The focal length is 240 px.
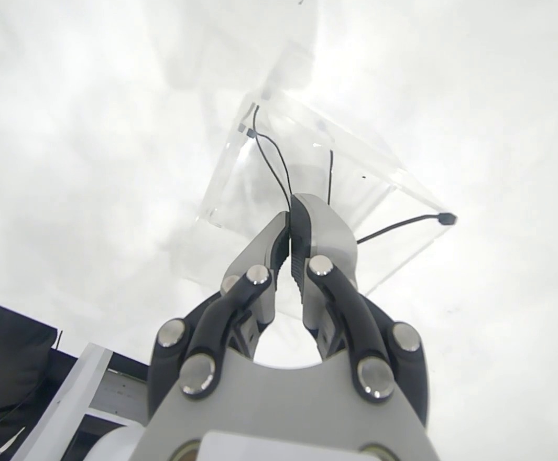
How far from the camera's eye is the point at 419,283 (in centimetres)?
17.7

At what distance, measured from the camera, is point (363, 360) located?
61 mm

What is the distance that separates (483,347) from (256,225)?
0.240 meters

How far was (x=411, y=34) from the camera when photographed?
88 millimetres

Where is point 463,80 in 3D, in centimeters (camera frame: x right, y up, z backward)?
(8.4, 6.8, -9.6)

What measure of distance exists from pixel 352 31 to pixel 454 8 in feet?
0.132

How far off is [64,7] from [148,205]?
96mm

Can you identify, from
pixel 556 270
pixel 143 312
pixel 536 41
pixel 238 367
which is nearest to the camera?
pixel 238 367

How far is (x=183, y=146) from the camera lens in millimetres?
125

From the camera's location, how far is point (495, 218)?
13.8 cm

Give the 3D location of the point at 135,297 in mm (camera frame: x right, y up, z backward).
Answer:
(-120, -55, -207)

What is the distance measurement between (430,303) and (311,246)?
15.1 centimetres

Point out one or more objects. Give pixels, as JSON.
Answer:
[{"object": "thin black zip tie", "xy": [272, 156]}, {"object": "clear plastic block", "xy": [352, 157]}]

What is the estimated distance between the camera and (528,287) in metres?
0.170

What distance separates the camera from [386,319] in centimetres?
7.7

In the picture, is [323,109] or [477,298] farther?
[477,298]

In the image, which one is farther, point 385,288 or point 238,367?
point 385,288

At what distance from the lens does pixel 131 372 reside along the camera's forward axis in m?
0.635
